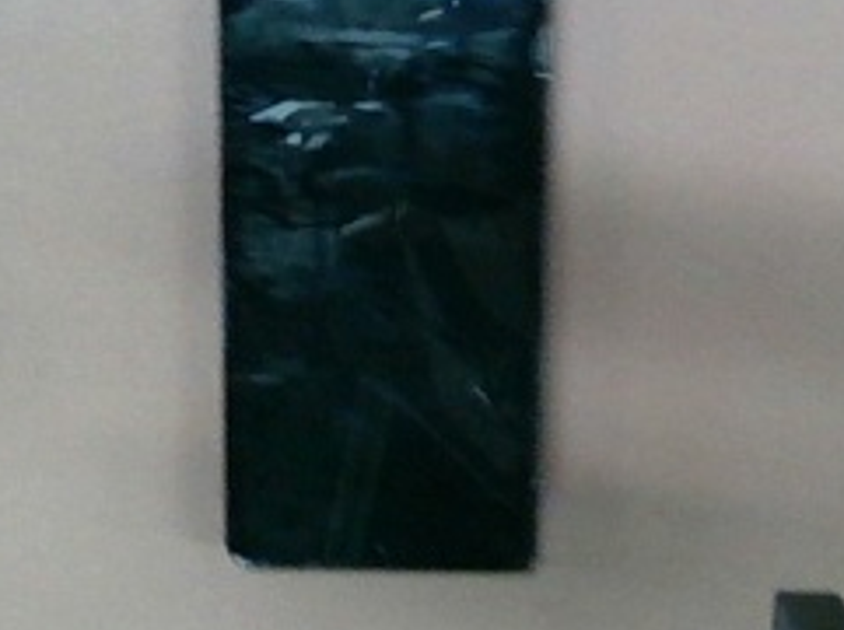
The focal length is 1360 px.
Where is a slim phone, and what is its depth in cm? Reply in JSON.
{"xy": [383, 19], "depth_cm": 28.4}
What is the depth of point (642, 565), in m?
0.320
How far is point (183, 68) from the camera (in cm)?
29.8
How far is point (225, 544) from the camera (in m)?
0.306
